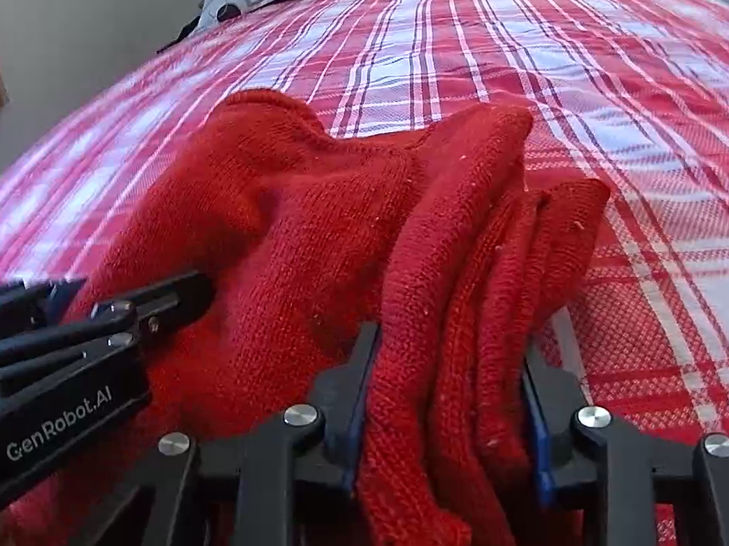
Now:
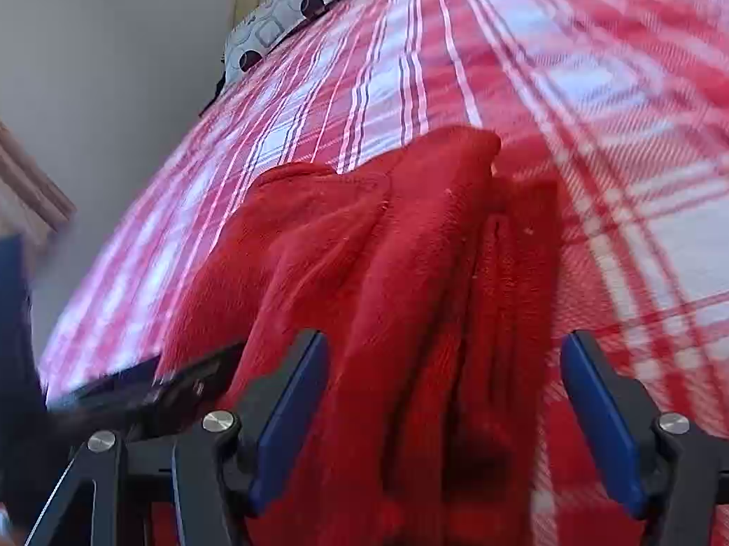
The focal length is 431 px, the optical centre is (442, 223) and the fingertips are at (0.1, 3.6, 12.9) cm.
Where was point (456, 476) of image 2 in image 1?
[504, 487]
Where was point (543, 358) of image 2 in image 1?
[599, 387]
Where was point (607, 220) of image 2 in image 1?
[656, 269]
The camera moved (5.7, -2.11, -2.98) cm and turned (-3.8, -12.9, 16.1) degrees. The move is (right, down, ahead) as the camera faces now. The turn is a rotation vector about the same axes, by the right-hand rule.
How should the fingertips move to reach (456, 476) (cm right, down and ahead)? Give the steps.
Same point in image 1: (504, 487)
Lens distortion: too large to triangulate
Depth by eye: about 11.6 cm
Right of the camera: about 0.4 cm
Down from the camera: about 7.8 cm
Offset = (right, down, depth) - fingertips = (0.4, 7.8, 11.6) - (0.1, 3.6, 12.9) = (0.3, 4.2, -1.3) cm
Would the fingertips close on that exact spot? no
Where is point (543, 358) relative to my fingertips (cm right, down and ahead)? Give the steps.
Same point in image 1: (599, 387)
Lens distortion: too large to triangulate
Depth by eye: about 14.1 cm
Right of the camera: about 3.5 cm
Down from the camera: about 4.7 cm
Offset = (right, down, depth) - fingertips = (3.5, 4.7, 14.1) - (0.1, 3.6, 12.9) = (3.4, 1.1, 1.2) cm
Would the fingertips close on that exact spot? maybe
